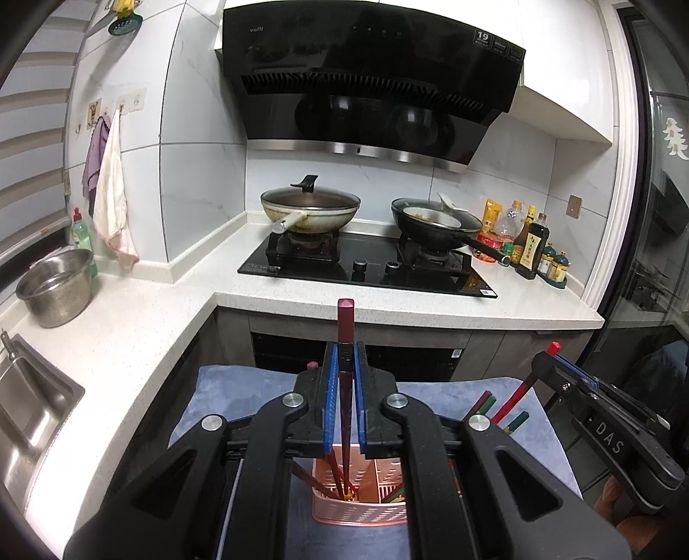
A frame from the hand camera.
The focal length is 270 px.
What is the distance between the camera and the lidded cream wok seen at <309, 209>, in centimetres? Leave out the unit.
70.1
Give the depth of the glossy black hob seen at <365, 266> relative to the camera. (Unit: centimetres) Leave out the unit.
73.0
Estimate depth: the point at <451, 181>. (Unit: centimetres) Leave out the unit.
102.2
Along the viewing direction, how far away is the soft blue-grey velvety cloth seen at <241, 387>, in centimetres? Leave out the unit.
41.9
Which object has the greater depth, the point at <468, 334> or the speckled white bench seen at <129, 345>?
point at <468, 334>
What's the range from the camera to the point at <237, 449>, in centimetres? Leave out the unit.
5.8
